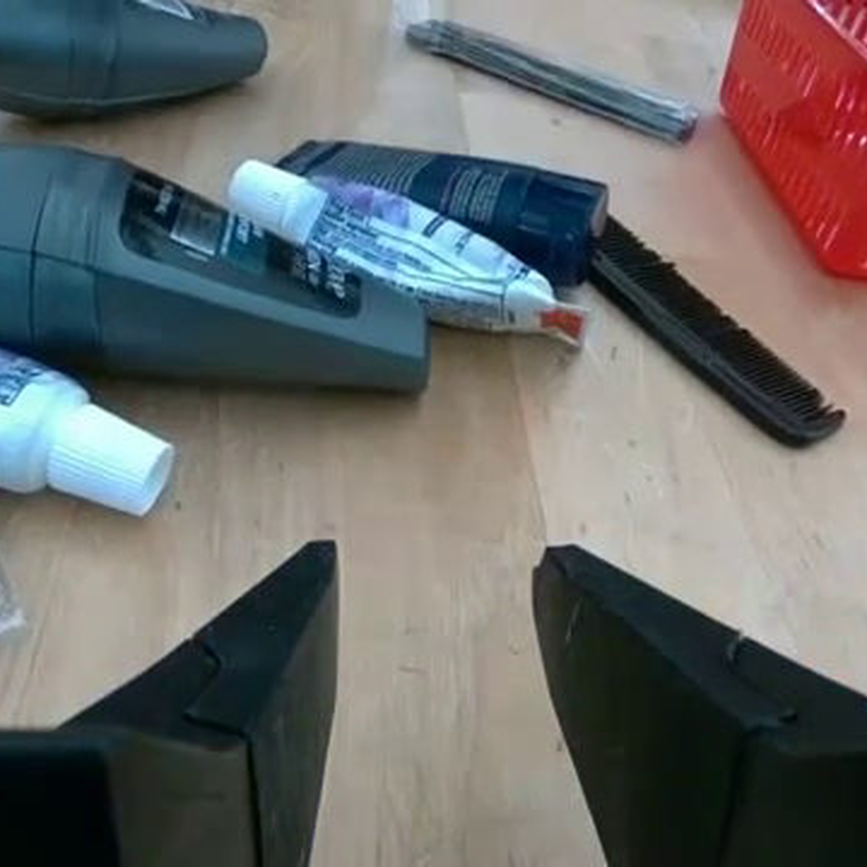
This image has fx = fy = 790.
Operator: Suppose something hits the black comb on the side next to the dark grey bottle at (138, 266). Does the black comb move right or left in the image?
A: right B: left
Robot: A: right
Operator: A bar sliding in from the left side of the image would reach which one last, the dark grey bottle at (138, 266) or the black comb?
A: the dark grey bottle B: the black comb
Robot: B: the black comb
